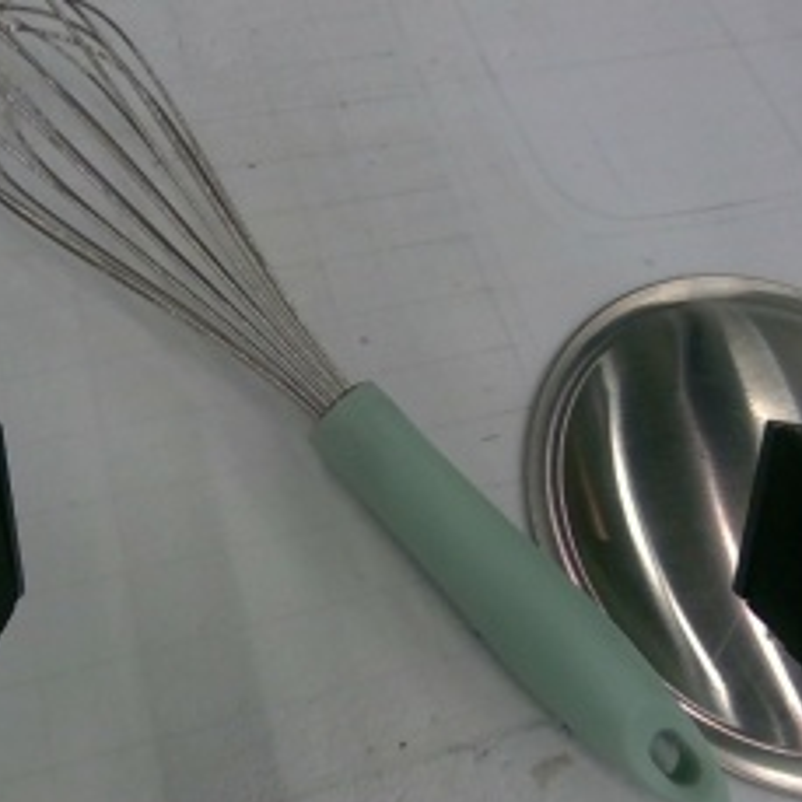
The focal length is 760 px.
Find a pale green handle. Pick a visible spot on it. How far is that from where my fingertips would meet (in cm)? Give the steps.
Where the fingertips would meet: at (354, 463), depth ≈ 11.2 cm
Pale green handle: at (558, 646), depth ≈ 16.9 cm
Forward = object depth - fingertip depth = 16.9 - 11.2 = 5.7 cm
Right of the fingertips ≈ 5.0 cm
Down from the fingertips ≈ 4.4 cm
Straight-line distance = sqrt(forward^2 + right^2 + down^2) = sqrt(5.7^2 + 5.0^2 + 4.4^2) = 8.8 cm
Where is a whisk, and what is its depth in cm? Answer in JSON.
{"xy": [54, 117], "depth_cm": 23.7}
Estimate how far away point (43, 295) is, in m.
0.213
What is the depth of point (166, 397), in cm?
20.5
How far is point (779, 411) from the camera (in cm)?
21.3
